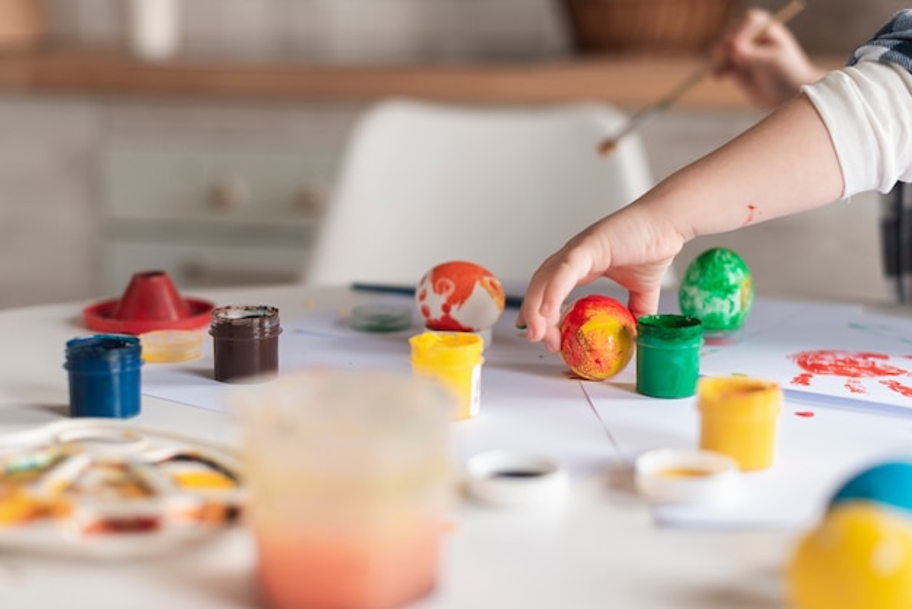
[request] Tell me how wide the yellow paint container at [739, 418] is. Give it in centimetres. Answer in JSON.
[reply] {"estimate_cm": 3.9}
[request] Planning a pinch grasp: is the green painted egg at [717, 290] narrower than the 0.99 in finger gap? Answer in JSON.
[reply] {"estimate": false}
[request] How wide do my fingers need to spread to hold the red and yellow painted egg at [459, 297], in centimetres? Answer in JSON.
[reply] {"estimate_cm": 4.7}
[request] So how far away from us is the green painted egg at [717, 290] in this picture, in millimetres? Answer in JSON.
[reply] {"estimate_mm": 996}
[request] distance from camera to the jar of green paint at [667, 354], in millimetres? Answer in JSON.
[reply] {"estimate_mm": 878}
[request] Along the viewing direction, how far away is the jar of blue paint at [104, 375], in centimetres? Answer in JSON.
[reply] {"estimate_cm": 83.2}
